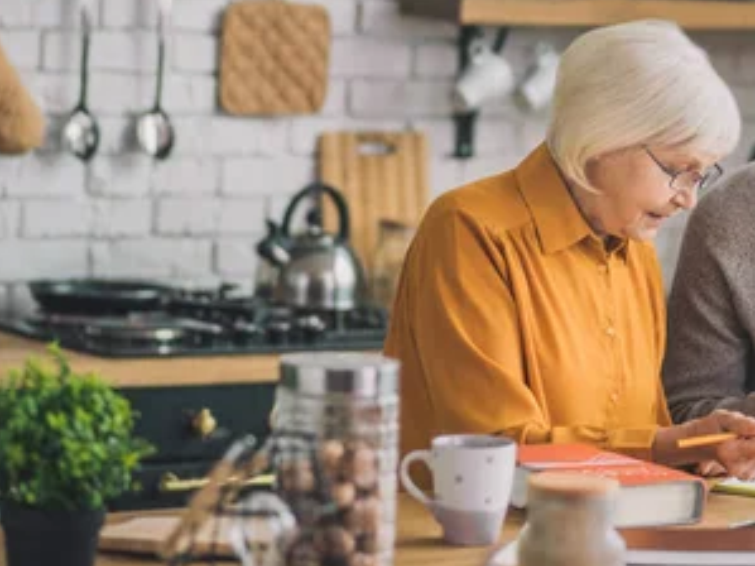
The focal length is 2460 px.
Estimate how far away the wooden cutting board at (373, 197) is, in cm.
509.0
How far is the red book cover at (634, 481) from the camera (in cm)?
271.3
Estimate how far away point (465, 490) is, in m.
2.555
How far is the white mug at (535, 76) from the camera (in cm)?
522.3
